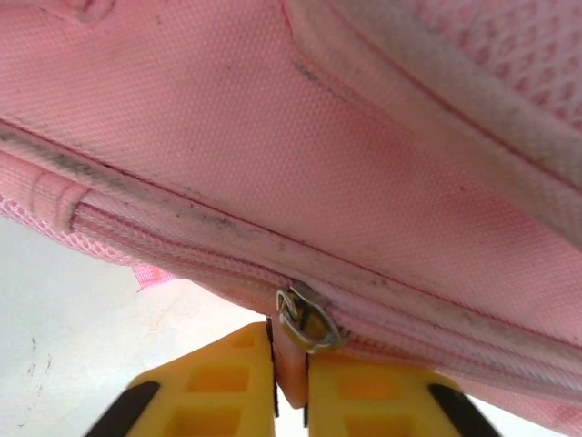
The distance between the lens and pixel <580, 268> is 2.6 in.
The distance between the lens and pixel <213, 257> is 2.9 in.
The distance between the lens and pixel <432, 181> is 2.6 in.
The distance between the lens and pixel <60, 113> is 2.7 in.
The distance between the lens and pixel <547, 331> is 2.8 in.
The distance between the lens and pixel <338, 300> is 2.7 in.
